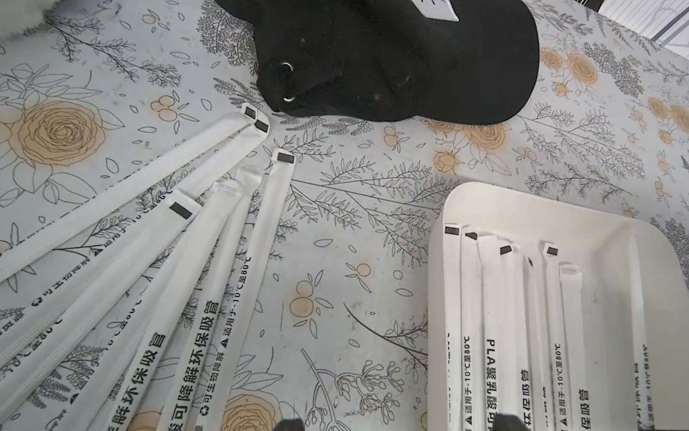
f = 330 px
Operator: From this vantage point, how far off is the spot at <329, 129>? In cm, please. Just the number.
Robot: 23.8
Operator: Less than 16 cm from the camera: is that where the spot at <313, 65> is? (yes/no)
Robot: no
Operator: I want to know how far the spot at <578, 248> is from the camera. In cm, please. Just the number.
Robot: 23.0
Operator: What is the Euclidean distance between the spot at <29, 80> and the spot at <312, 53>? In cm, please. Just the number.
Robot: 15.2
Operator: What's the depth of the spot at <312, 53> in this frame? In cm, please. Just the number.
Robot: 22.3
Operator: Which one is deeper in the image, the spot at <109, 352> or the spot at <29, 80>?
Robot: spot at <29, 80>
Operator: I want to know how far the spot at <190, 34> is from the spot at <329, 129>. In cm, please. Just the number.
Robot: 10.6
